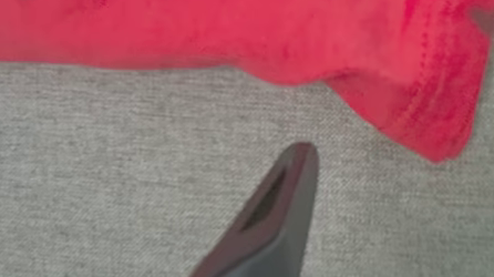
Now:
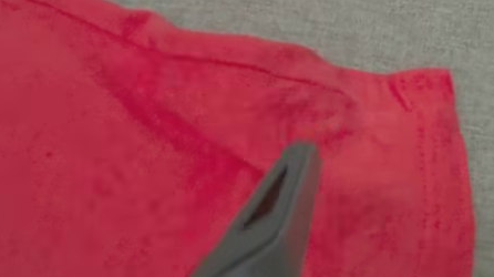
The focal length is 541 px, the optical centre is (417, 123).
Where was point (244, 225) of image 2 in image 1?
on the gripper
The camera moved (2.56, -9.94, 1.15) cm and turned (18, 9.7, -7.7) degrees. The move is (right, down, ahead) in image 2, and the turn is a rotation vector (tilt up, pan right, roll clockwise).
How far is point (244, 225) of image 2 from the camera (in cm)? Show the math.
Same point in image 1: it moves with the camera, so can't triangulate
Depth: about 8.4 cm
